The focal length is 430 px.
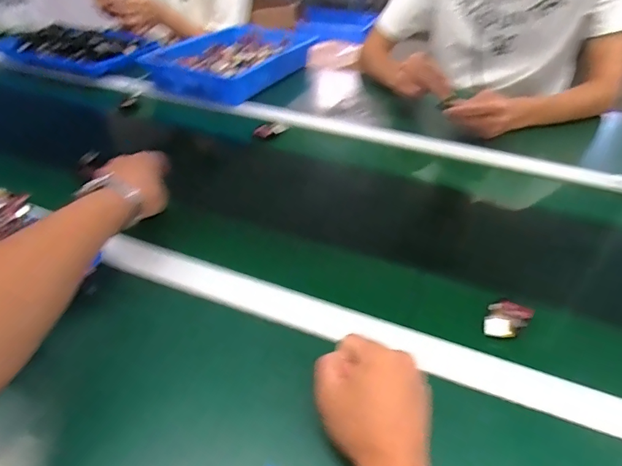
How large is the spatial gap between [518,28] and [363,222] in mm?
651

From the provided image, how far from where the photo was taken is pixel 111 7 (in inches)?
41.56

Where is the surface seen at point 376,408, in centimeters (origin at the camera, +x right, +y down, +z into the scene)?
(4.7, 12.7, 31.0)

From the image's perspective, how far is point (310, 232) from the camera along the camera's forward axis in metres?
1.322

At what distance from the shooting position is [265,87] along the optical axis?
3.054 ft

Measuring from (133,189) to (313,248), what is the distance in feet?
3.026

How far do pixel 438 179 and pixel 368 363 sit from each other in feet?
3.057

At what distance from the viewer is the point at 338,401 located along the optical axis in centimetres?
31.8

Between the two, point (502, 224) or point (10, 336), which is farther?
point (502, 224)

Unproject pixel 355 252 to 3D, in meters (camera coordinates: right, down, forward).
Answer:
(0.141, 0.063, 1.354)

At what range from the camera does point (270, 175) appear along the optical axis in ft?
4.057

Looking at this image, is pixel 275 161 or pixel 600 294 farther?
pixel 275 161

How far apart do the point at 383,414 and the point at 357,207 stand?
1.038 meters

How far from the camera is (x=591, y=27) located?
0.828 m

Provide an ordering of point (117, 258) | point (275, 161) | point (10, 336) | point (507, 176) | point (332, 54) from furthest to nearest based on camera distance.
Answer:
point (332, 54)
point (275, 161)
point (507, 176)
point (117, 258)
point (10, 336)

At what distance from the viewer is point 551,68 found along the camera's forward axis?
0.913 metres

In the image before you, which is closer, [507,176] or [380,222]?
[507,176]

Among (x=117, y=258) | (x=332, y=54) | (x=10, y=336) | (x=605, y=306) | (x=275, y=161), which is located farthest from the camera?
(x=332, y=54)

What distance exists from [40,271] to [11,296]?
0.025 metres

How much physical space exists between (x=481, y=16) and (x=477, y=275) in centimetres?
68.0

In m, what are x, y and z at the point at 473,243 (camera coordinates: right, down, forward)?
(0.460, 0.030, 1.209)

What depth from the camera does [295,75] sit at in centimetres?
102.9

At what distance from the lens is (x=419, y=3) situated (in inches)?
36.54
